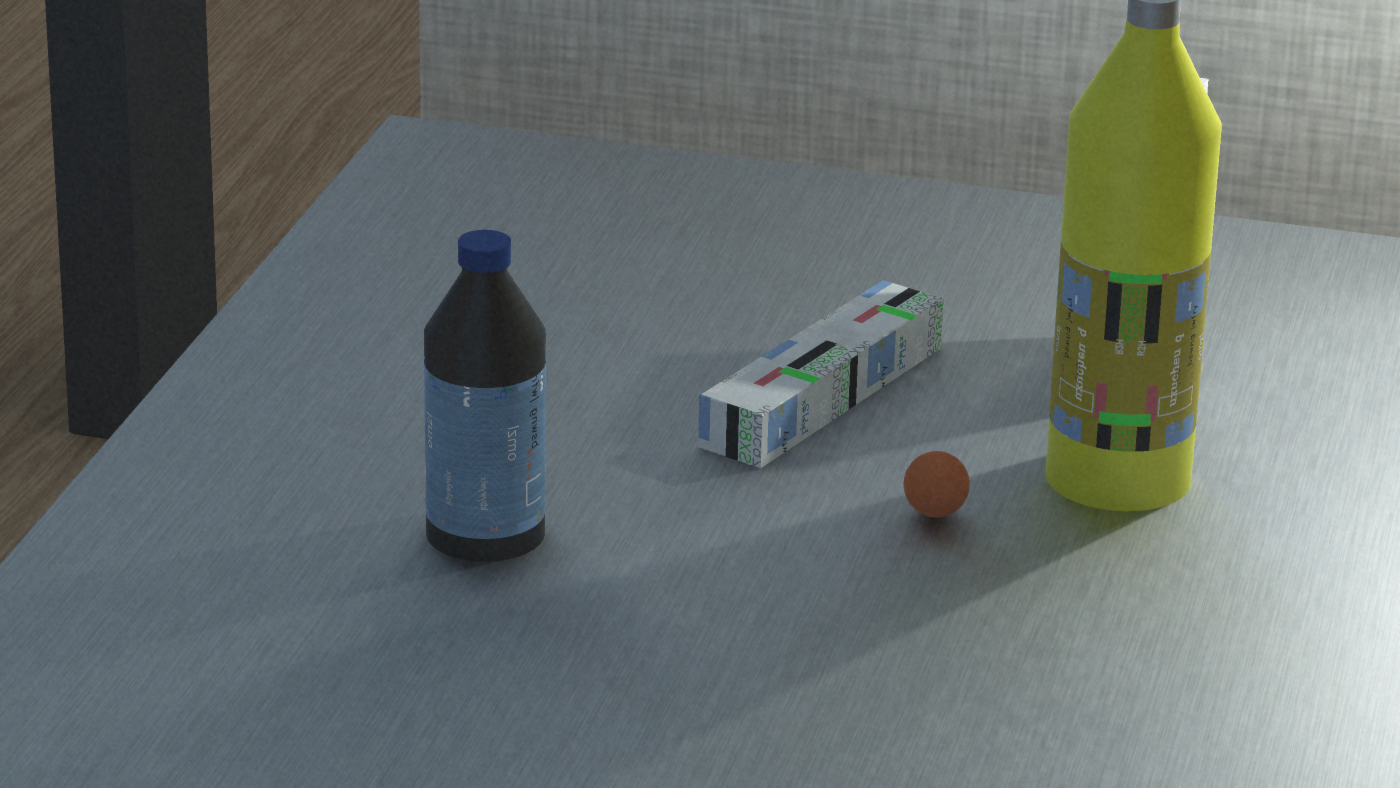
As far as I can tell, the surface at [1393, 93] is two hundred eighty-one centimetres from the camera.
The box at [819, 373] sits two hundred forty-five centimetres from the camera.
The distance separating the ball at [936, 484] and the box at [819, 373] is roughly fourteen centimetres.
From the lens, the surface at [1104, 171] is about two hundred twenty-nine centimetres away.
The camera is separated from the surface at [1126, 325] by two hundred thirty-three centimetres.
The distance between the lens and the bottle at [1133, 272] is two hundred thirty-one centimetres.
